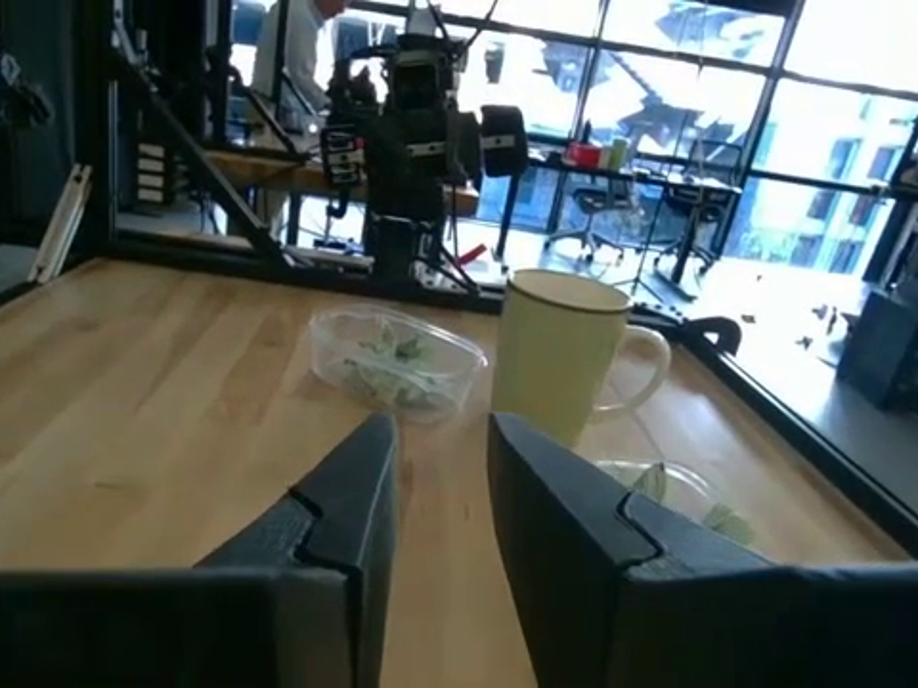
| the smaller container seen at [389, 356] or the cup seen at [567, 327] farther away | the smaller container |
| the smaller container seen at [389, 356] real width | 14 centimeters |
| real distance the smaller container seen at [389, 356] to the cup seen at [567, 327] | 15 centimeters |
